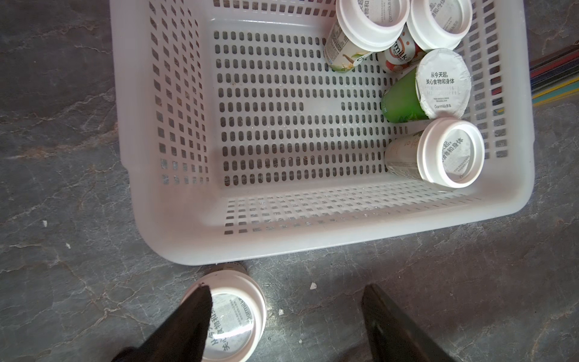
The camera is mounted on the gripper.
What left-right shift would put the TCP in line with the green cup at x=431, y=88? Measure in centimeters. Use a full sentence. The off-center distance of the green cup at x=431, y=88 from the gripper centerline is 15.4 cm right.
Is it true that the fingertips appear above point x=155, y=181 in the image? No.
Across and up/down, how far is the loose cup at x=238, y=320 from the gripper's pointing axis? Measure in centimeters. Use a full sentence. To center the loose cup at x=238, y=320 on the tool axis, the gripper moves 4.1 cm left and 8.7 cm down.
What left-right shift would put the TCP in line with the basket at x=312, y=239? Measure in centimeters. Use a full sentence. The off-center distance of the basket at x=312, y=239 from the gripper centerline is 1.8 cm right.
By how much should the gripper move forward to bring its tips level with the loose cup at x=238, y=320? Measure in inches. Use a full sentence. Measured along the approach axis, the fingertips are short of the loose cup at x=238, y=320 by 1.6 in.
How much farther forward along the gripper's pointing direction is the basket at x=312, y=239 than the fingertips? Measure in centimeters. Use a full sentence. Moving straight along its axis, the tool tip reaches the level of the basket at x=312, y=239 after 5.2 cm.
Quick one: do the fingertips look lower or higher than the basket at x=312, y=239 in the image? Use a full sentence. In the image, the fingertips appear lower than the basket at x=312, y=239.
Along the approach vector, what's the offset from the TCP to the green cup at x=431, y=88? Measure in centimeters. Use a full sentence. Depth-wise, along the approach, the green cup at x=431, y=88 lies in front of the fingers by 17.2 cm.
